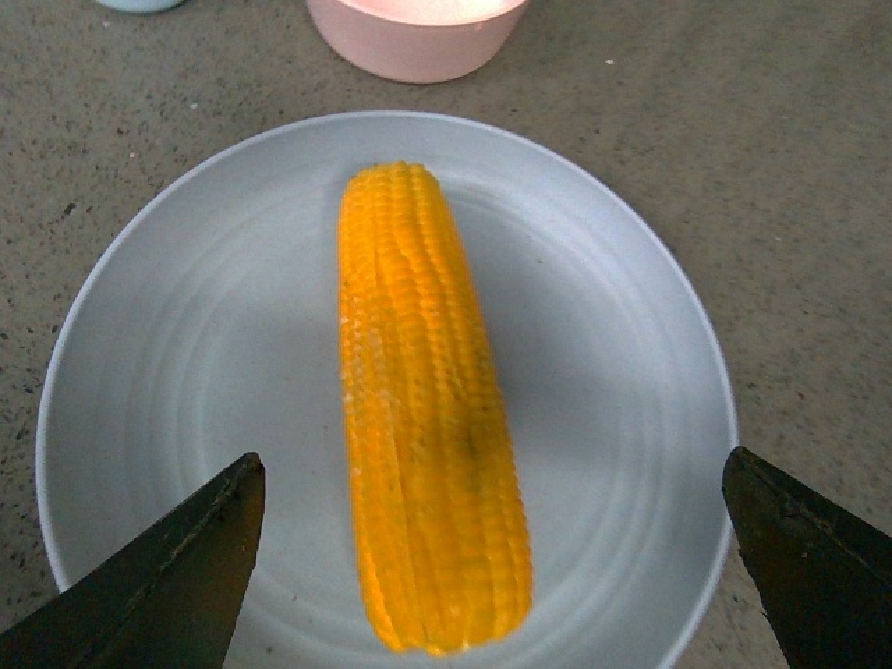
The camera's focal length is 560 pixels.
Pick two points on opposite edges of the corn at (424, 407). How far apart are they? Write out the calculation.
Physical span ≈ 4.6 cm
Edge pixels: (344, 417), (500, 399)
Span in pixels = √((500 − 344)² + (417 − 399)²) = 157 px
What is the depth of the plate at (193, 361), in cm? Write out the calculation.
Physical span ≈ 21.7 cm
Edge pixels: (45, 390), (729, 390)
Span in pixels = 729 − 45 = 684 px
Distance = focal length × physical span ÷ span in pixels = 560 × 21.7 ÷ 684 = 17.8 cm
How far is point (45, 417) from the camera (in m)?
0.158
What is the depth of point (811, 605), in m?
0.080
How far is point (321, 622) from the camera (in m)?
0.170
